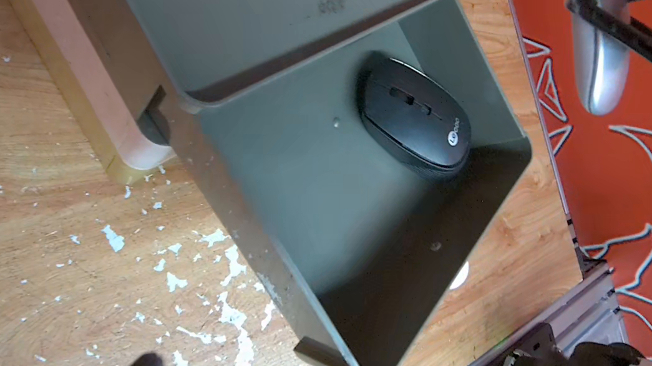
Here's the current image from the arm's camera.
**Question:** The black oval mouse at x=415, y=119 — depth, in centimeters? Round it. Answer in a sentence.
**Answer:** The distance from the camera to the black oval mouse at x=415, y=119 is 28 cm.

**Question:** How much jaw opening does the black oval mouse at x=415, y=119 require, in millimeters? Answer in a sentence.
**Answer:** A grasp on the black oval mouse at x=415, y=119 requires a jaw opening of about 59 mm.

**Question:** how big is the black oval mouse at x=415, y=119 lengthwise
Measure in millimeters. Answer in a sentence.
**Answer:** The actual length of the black oval mouse at x=415, y=119 is close to 94 mm.

